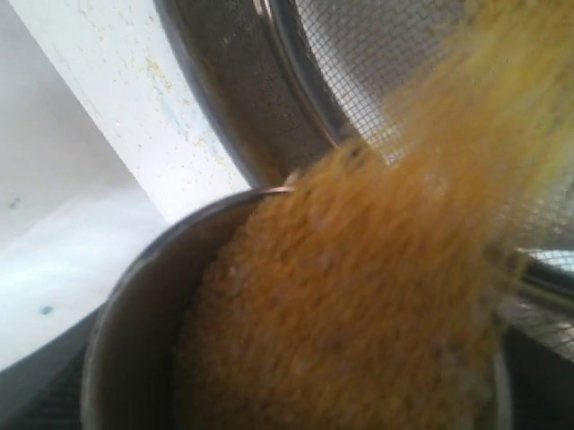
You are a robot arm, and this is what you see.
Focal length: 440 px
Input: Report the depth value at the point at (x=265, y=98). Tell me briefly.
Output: Around 6.2 inches.
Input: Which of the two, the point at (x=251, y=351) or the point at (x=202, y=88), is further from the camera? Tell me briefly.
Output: The point at (x=202, y=88) lies farther out.
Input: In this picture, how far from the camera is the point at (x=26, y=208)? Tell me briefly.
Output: Around 17.7 inches.
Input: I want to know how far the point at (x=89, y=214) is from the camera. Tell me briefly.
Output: The point at (x=89, y=214) sits about 19.1 inches away.
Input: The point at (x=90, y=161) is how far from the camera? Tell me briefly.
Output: Depth: 18.9 inches.
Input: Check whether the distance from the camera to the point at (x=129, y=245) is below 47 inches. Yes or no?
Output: Yes.
